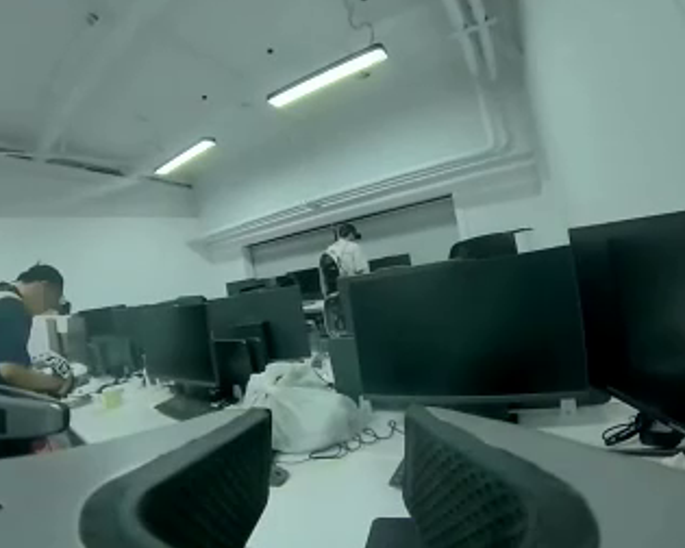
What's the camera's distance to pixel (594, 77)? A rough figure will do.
It's about 3 ft away.

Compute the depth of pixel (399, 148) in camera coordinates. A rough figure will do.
About 11 ft from the camera.

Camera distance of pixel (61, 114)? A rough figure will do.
About 9 ft.

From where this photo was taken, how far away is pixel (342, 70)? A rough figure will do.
Depth: 8 ft.

